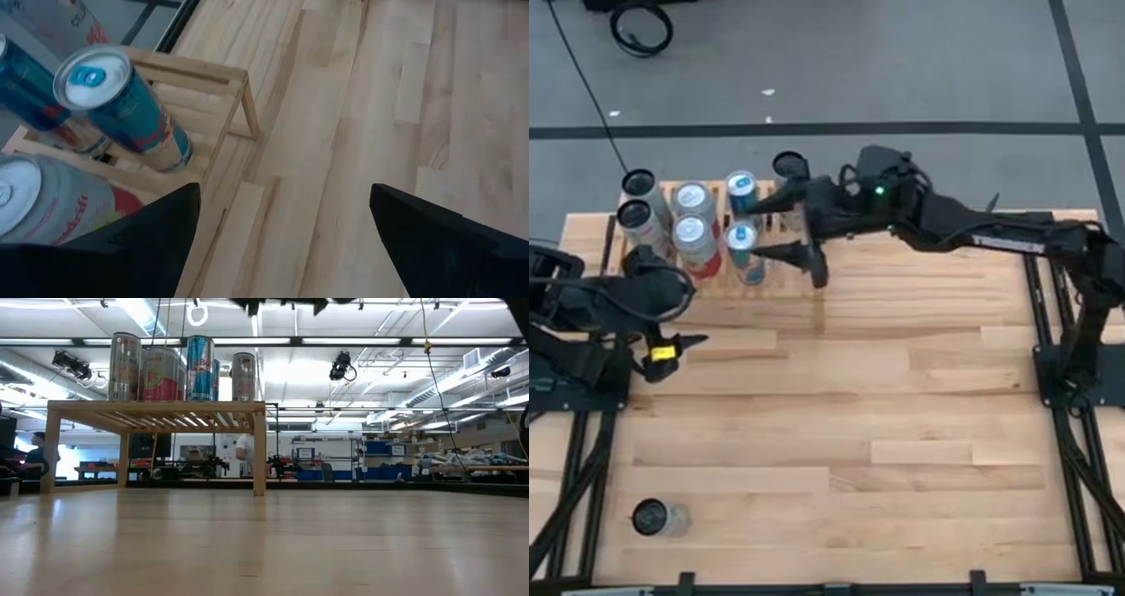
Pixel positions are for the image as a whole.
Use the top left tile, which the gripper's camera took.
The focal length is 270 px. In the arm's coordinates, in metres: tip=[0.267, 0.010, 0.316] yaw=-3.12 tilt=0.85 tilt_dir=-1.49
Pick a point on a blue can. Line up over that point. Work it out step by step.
Blue can: pixel (125, 103)
Where the gripper would land: (288, 269)
Offset right in the picture ≈ -0.109 m
Offset up in the picture ≈ 0.081 m
Picture right, in the arm's axes = (cos(yaw), sin(yaw)) = (cos(-3.12), sin(-3.12)) = (-1.000, -0.022)
Picture up, in the arm's axes = (-sin(yaw), cos(yaw)) = (0.022, -1.000)
Move = offset right × picture right + offset up × picture up = -0.109 × (-1.000, -0.022) + 0.081 × (0.022, -1.000) = (0.111, -0.079) m
New position = tip + move = (0.267, 0.010) + (0.111, -0.079) = (0.378, -0.069) m
Distance to move = √(0.111² + (-0.079)²) = 0.136 m
Lined up before moving (within 0.02 m)? 0.136 ≥ 0.02, so no
